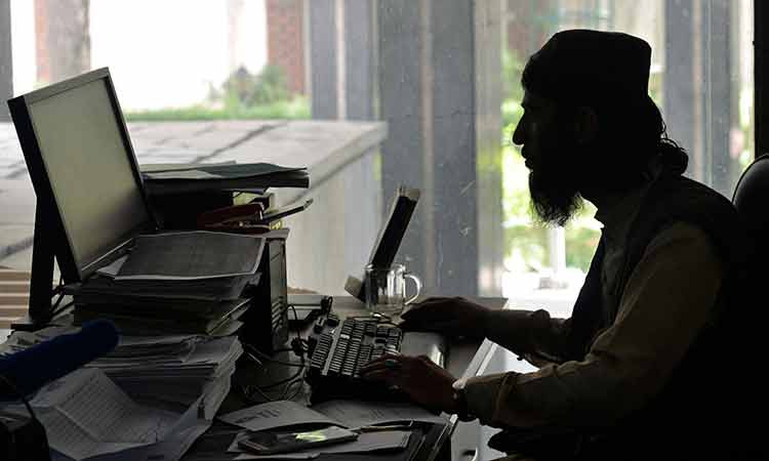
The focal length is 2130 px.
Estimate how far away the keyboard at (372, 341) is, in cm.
354.1
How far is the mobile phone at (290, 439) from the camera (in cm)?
314.8
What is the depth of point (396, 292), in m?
3.975
